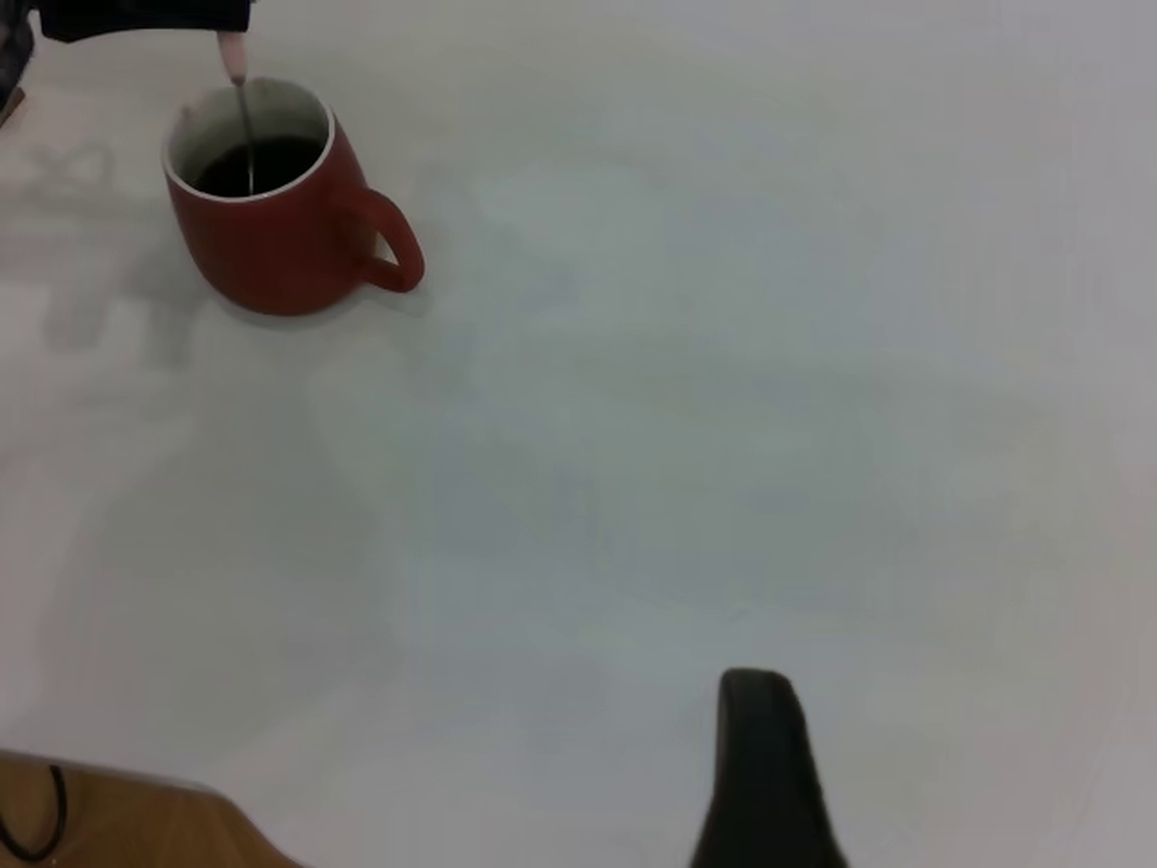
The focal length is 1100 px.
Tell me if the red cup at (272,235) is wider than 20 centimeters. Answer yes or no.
No.
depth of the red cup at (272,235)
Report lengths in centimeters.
51.6 centimeters.
